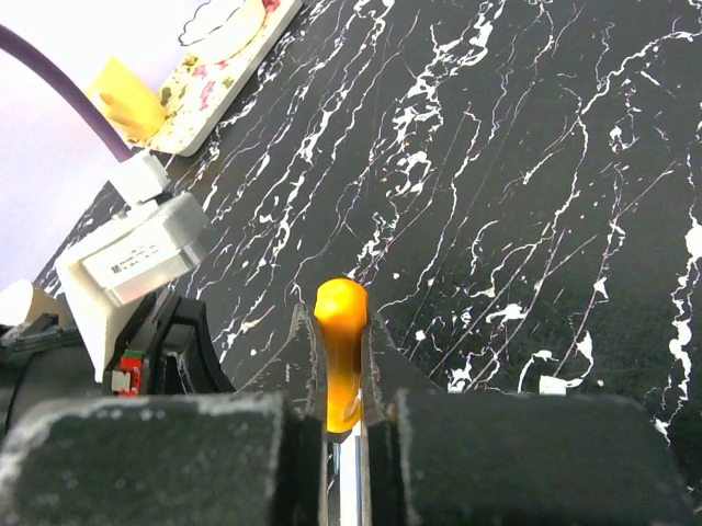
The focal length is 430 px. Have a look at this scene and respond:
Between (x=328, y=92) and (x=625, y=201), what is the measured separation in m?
0.314

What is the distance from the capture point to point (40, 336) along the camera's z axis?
0.190 meters

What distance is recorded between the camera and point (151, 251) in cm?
15.5

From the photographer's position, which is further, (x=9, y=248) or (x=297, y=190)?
(x=9, y=248)

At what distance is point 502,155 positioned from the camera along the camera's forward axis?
0.975 feet

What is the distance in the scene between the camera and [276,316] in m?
0.334

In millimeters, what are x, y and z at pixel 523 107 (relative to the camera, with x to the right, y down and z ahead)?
(121, -115, 307)

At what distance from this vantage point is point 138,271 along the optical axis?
15.7 cm

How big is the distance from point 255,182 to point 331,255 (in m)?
0.156

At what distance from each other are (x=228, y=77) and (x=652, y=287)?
56.6cm

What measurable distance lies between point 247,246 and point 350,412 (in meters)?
0.269

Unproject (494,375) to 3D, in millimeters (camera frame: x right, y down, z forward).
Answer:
(75, 58, 230)

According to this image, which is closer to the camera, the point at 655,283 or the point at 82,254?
the point at 82,254

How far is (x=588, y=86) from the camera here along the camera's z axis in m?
0.288

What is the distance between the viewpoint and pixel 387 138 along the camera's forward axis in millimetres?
366

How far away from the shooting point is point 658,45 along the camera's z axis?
0.275 m

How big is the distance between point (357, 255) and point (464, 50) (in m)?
0.209

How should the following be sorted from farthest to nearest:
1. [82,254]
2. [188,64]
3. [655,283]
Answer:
[188,64]
[655,283]
[82,254]

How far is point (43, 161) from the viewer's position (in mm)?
613

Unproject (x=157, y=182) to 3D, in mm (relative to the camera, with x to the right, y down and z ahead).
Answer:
(-87, -38, 188)

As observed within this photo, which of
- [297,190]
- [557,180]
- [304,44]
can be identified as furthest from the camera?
[304,44]

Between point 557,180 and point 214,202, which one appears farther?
point 214,202

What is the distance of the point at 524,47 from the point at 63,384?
375mm
